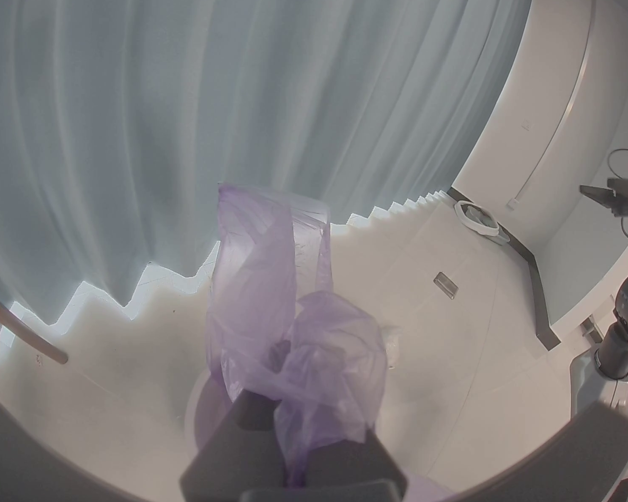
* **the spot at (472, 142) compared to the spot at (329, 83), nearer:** the spot at (329, 83)
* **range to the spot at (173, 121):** 10.0 in
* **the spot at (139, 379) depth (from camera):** 13.0 in
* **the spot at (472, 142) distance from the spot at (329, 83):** 66.5 in
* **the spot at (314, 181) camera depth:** 25.2 in
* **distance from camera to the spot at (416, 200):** 55.0 in
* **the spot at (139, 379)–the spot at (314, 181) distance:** 26.3 in
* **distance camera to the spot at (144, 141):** 10.8 in
